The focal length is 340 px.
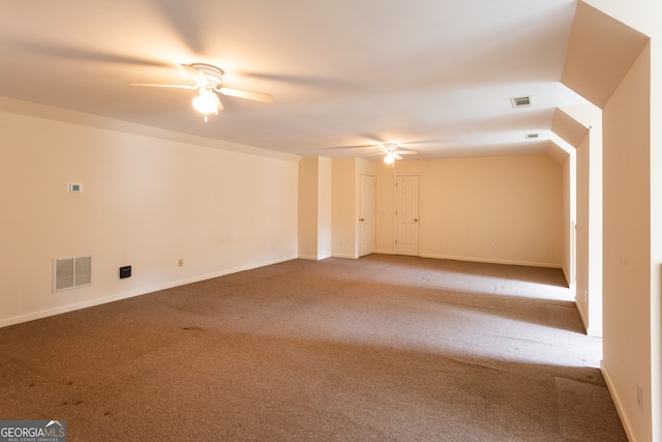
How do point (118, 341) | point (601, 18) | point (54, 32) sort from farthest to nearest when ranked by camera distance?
point (118, 341) > point (54, 32) > point (601, 18)

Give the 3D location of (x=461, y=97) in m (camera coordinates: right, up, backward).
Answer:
(1.38, 1.30, -3.55)

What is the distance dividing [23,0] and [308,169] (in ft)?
21.1

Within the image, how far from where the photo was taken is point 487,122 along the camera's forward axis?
15.1ft

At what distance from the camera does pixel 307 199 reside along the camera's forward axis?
8242 millimetres

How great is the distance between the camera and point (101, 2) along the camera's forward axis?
190 centimetres

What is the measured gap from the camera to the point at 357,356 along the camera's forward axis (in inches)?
123

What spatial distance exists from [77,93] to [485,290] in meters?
6.05

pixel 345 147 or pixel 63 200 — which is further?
pixel 345 147

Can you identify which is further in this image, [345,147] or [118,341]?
[345,147]

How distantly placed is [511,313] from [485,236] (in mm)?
4026

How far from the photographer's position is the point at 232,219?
660cm

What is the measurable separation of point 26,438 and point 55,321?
2326mm

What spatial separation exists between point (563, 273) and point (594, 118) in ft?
14.2

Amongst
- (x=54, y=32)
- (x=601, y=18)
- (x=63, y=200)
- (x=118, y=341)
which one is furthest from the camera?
(x=63, y=200)

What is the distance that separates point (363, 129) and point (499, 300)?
3.24m

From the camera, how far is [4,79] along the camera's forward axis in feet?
10.0

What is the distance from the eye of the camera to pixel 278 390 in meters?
2.53

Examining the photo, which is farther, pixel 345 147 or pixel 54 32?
pixel 345 147

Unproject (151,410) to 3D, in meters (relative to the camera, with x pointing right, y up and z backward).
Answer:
(-1.21, -1.28, -2.27)

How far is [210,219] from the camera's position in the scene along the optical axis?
6.17 meters

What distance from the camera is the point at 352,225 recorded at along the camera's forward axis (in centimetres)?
837

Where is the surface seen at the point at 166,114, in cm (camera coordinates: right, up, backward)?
(-210, 136, -427)
